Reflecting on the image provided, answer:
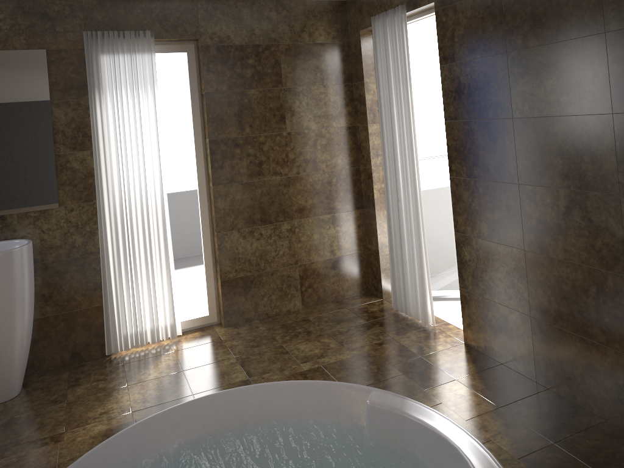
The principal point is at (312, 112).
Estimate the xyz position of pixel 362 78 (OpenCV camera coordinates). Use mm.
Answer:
(414, -284, 4334)

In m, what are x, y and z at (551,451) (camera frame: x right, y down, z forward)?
(1.03, 1.46, 2.27)

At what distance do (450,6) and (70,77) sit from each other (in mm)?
2580

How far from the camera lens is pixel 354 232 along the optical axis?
14.6ft

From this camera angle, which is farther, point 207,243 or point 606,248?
point 207,243

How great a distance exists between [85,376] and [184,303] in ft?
4.46

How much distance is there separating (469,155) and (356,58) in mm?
1520

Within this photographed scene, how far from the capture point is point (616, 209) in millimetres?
2326

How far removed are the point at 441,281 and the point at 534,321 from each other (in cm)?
149

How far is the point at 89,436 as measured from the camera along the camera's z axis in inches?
97.1

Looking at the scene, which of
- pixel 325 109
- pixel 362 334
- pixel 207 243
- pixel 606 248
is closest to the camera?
pixel 606 248

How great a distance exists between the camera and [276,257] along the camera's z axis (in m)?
4.16

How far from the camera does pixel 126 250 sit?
368 centimetres

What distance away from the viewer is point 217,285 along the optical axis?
4087mm

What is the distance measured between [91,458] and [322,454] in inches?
38.0

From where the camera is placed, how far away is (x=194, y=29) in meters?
3.98

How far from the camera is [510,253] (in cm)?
294

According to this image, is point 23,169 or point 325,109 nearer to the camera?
point 23,169

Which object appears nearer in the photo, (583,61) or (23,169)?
(583,61)

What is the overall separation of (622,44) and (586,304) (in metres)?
1.23

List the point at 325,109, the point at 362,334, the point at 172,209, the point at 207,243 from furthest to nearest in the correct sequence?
1. the point at 172,209
2. the point at 325,109
3. the point at 207,243
4. the point at 362,334

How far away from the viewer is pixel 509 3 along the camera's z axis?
281 centimetres

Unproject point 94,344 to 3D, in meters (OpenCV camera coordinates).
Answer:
(-1.50, 1.59, 3.61)
